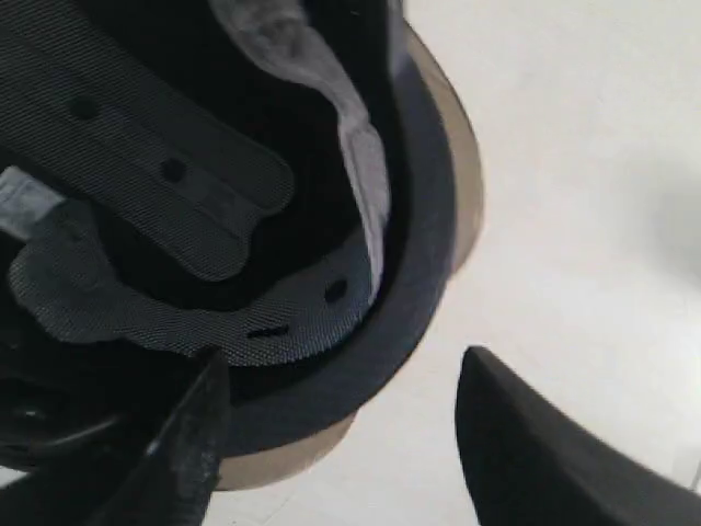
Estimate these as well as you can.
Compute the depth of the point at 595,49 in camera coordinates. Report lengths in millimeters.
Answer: Its depth is about 372mm.
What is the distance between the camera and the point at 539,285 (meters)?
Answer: The camera is 0.374m from the point at 539,285.
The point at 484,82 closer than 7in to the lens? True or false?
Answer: false
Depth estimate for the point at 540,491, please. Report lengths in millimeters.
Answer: Looks like 76mm.
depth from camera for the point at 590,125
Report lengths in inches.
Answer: 14.8in or so.
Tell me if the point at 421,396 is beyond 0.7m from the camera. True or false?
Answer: false
